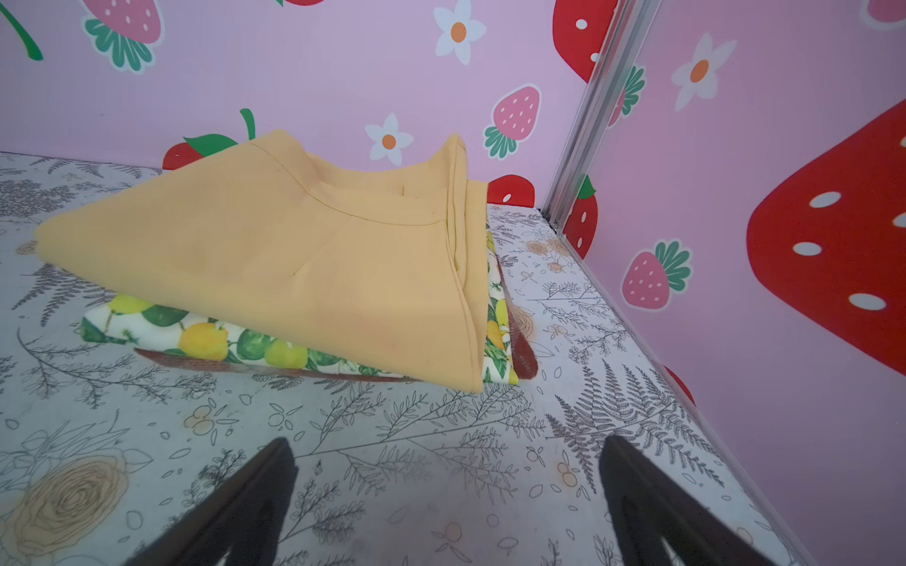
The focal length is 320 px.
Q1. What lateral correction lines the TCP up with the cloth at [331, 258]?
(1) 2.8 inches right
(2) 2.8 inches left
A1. 2

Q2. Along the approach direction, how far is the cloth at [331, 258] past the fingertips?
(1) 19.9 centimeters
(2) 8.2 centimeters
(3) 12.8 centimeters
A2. 3

